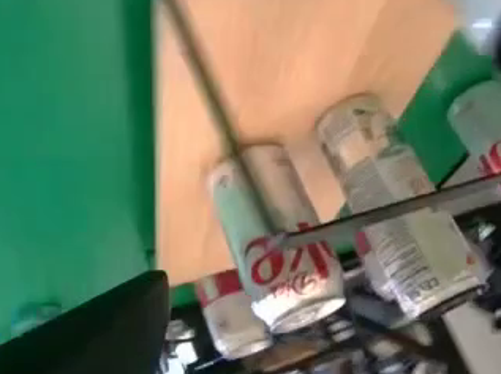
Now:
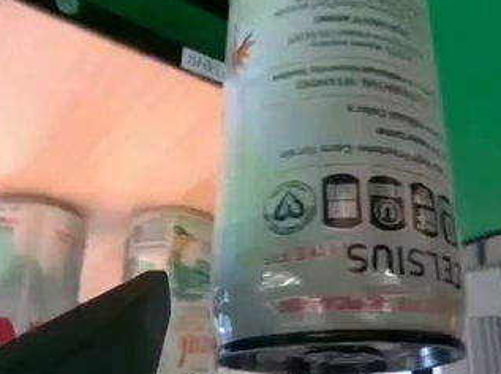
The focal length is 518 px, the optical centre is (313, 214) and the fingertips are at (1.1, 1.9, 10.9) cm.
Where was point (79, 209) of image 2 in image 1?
[275, 141]
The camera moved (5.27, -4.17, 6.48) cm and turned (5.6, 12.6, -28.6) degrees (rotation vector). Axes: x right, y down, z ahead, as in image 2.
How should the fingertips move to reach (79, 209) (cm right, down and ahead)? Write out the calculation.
Same point in image 1: (275, 141)
Lens distortion: small
Corrected for the turn = (275, 141) rotated by (-5.6, -12.6, 28.6) degrees = (191, 151)
Parallax in x = 191 - 79 = 112 px
Pixels from centre = 191 - 313 = -122 px
Depth = (focal length * move right - pixels from centre * move ahead) / parallax = (518 * 5.27 - (-122) * 6.48) / 112 = (2729.86 - (-790.56)) / 112 = 3520.42 / 112 = 31.4 cm
Right of the camera = (x - centre x) * depth / focal length = (79 - 313) * 31.4 / 518 = -14.2 cm
Down from the camera = (y - centre y) * depth / focal length = (209 - 214) * 31.4 / 518 = -0.3 cm
From the fingertips = (right, down, depth) - fingertips = (-14.2, -0.3, 31.4) - (1.1, 1.9, 10.9) = (-15.3, -2.2, 20.5) cm
Is that point where the fingertips would close? no
